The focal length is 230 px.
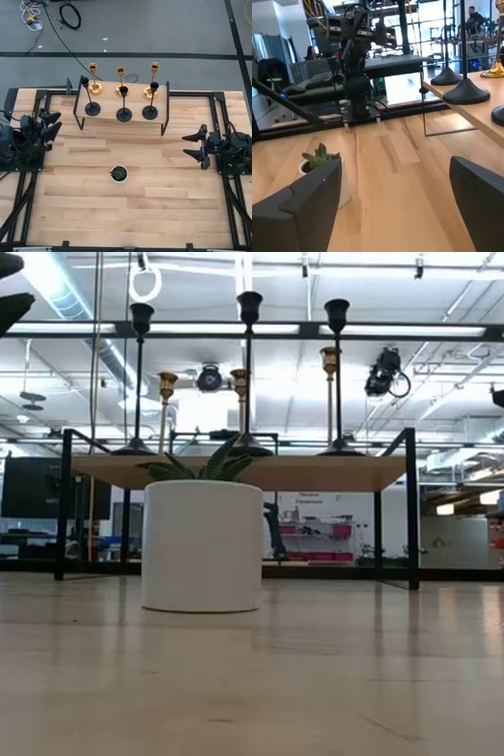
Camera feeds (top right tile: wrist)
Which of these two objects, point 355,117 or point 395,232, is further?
point 355,117

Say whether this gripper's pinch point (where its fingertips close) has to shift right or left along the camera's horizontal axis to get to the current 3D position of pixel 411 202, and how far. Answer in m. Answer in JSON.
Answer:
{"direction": "right", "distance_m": 0.044}

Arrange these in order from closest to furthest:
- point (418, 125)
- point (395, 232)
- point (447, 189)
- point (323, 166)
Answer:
point (323, 166) → point (395, 232) → point (447, 189) → point (418, 125)

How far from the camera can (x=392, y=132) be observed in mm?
653

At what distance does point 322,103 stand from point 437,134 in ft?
2.218

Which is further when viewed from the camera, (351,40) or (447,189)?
(351,40)

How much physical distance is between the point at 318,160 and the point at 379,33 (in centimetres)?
36.4

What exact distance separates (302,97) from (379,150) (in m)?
0.667

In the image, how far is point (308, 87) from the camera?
3.817ft

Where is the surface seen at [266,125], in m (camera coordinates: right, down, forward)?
(-0.407, -0.001, 0.827)

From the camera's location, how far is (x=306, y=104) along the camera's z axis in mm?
1093

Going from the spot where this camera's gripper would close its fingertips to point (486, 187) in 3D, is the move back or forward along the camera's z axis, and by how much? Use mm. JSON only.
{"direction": "back", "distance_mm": 32}

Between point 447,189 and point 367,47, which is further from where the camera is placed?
point 367,47

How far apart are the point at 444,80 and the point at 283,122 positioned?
25.15 inches

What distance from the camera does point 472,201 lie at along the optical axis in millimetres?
86

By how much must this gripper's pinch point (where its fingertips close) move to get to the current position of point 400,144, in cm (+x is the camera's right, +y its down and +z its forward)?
(4.7, 2.8, 46.2)

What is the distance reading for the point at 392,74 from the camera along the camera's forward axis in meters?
1.080

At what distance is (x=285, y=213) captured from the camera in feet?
0.183

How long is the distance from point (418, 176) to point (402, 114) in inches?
14.48

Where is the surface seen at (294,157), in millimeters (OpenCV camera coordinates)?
(-214, 82, 584)

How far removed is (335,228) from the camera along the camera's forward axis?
335 millimetres

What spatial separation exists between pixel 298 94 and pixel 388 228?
0.921m

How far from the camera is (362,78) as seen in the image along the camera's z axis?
0.712m

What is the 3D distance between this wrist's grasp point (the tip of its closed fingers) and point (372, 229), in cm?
25.2

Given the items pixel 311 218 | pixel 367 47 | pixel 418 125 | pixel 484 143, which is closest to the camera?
pixel 311 218

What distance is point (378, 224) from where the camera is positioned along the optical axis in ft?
1.083

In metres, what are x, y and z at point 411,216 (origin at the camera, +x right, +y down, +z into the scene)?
(0.051, 0.136, 0.338)
